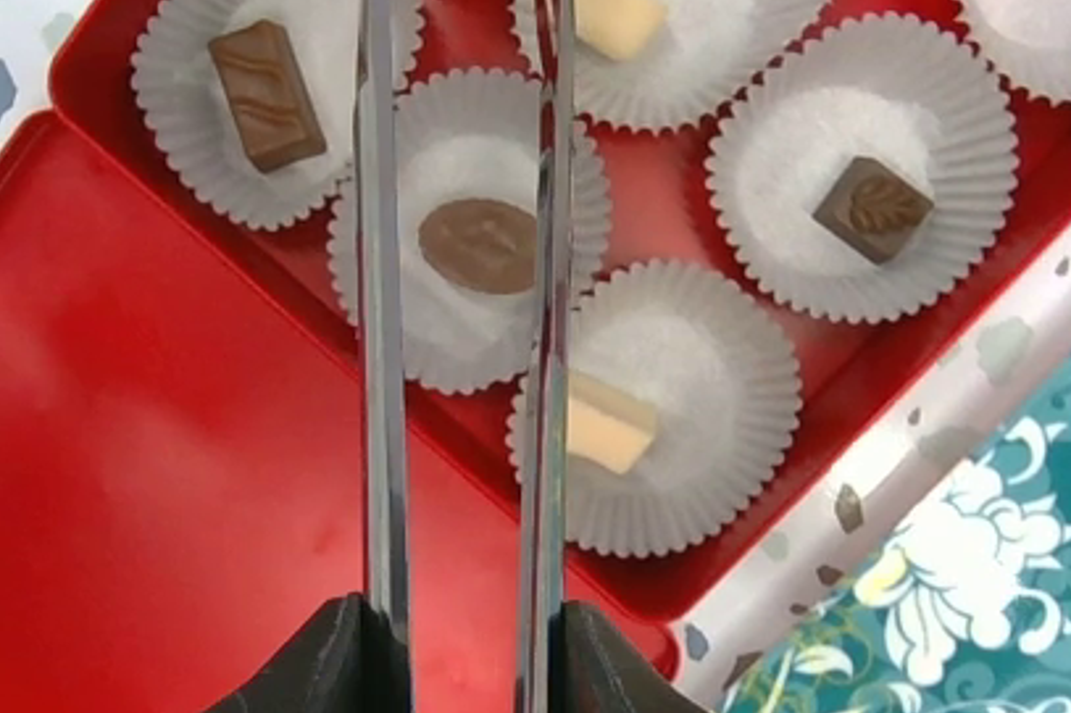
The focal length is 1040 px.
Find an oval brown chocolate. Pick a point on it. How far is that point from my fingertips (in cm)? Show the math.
Where the fingertips would meet: pixel (463, 624), depth ≈ 14.9 cm
Oval brown chocolate: pixel (480, 240), depth ≈ 27.4 cm
Ahead = object depth - fingertip depth = 27.4 - 14.9 = 12.5 cm
Right of the fingertips ≈ 0.3 cm
Down from the fingertips ≈ -8.6 cm
Distance = √(ahead² + right² + down²) = √(12.5² + 0.3² + (-8.6)²) = 15.2 cm
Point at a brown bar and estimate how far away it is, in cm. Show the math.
Position in the image: (269, 101)
Edges: (244, 30), (291, 164)
Span in the image = √((291 - 244)² + (164 - 30)²) = 142 px
Actual span ≈ 3.6 cm
Depth = focal length · actual span / span in the image = 1040 · 3.6 / 142 = 26.4 cm
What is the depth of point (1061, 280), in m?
0.289
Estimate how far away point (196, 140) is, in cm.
28.3
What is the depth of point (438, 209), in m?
0.277
